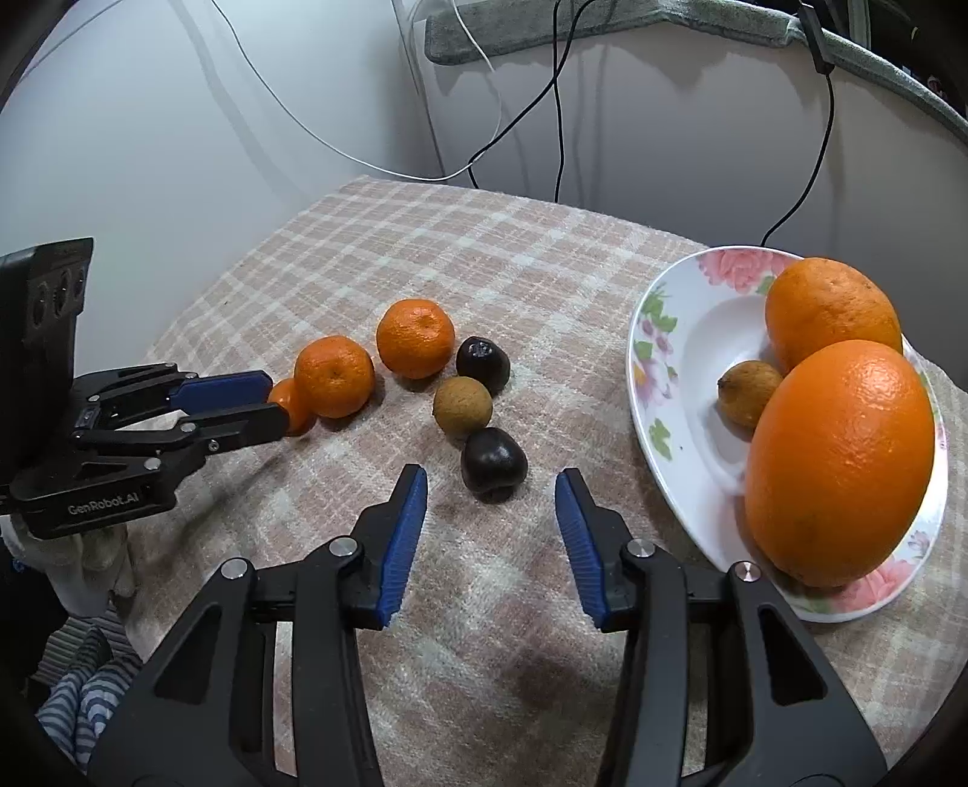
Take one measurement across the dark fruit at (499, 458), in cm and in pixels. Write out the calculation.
Physical size ≈ 2.3 cm
Endpoints: (466, 486), (517, 443)
Size in pixels = √((517 - 466)² + (486 - 443)²) = 67 px
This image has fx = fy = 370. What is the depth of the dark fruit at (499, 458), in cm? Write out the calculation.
Distance from the camera = focal length · physical size / size in pixels = 370 · 2.3 / 67 = 12.7 cm
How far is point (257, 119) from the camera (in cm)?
26.4
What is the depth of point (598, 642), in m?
0.094
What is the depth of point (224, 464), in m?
0.161
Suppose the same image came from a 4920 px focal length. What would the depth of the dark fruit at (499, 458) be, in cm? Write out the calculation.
Distance from the camera = focal length · physical size / size in pixels = 4920 · 2.3 / 67 = 168.9 cm
